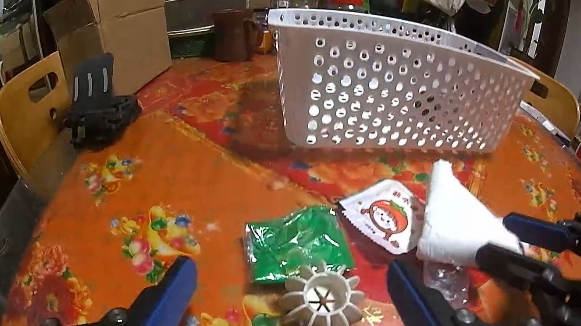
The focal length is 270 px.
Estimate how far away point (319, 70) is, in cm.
19.4
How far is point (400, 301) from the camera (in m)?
0.094
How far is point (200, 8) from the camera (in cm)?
48.3
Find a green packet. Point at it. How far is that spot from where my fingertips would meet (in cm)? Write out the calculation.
Where the fingertips would meet: at (291, 256), depth ≈ 13.1 cm
Green packet: at (309, 236), depth ≈ 17.2 cm
Ahead = object depth − fingertip depth = 17.2 − 13.1 = 4.1 cm
Right of the fingertips ≈ 1.2 cm
Down from the fingertips ≈ -0.3 cm
Distance = √(ahead² + right² + down²) = √(4.1² + 1.2² + (-0.3)²) = 4.3 cm
